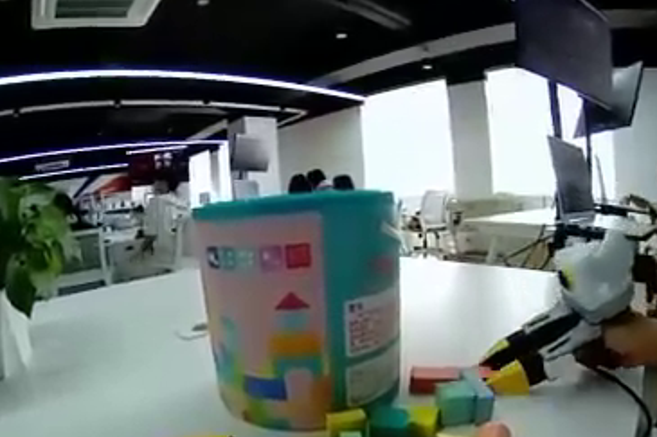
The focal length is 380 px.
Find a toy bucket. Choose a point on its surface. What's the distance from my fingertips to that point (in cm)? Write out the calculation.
Where the fingertips would meet: at (315, 422), depth ≈ 12.4 cm
Toy bucket: at (301, 268), depth ≈ 28.8 cm
Forward = object depth − fingertip depth = 28.8 − 12.4 = 16.4 cm
Right of the fingertips ≈ -1.4 cm
Down from the fingertips ≈ -5.6 cm
Total distance = √(forward² + right² + down²) = √(16.4² + (-1.4)² + (-5.6)²) = 17.4 cm
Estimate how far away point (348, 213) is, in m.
0.287
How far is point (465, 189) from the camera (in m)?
4.850
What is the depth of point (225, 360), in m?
0.338
